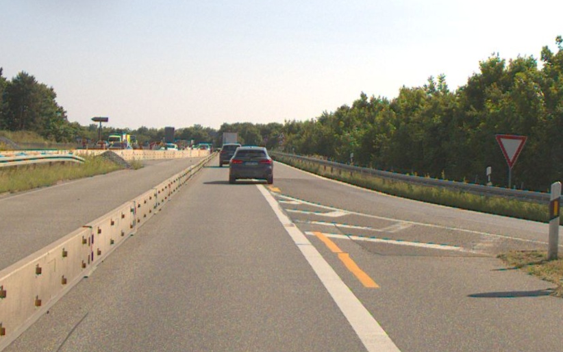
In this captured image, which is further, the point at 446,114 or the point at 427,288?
the point at 446,114

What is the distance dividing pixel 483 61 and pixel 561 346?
45108 mm

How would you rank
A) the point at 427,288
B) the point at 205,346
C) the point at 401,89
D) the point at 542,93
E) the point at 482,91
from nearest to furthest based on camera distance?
the point at 205,346
the point at 427,288
the point at 542,93
the point at 482,91
the point at 401,89

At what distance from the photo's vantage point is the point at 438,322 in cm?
969

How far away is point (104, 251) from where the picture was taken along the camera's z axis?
13614 mm

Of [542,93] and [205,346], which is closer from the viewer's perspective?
[205,346]

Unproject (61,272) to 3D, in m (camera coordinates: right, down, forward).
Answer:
(-2.13, 0.89, 10.73)

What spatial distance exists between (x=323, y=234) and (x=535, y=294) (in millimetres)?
7686

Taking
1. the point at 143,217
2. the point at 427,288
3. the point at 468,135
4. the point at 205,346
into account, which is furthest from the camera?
the point at 468,135

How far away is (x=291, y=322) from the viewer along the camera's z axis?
9.57m

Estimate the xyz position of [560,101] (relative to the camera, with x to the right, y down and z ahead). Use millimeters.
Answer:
(10199, -2628, 40567)

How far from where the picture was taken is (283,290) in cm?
1184

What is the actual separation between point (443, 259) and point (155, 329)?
269 inches

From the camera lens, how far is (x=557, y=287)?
12030 mm

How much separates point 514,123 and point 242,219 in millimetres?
22504

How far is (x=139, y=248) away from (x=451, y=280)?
208 inches

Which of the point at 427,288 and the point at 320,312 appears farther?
the point at 427,288

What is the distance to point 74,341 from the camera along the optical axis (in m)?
8.45

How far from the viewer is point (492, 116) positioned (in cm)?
4781

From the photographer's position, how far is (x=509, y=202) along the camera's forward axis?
32755 millimetres

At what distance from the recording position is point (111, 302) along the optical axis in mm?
10536

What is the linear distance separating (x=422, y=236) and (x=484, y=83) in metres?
34.3

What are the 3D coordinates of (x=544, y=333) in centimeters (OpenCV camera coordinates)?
(216, 123, 917)
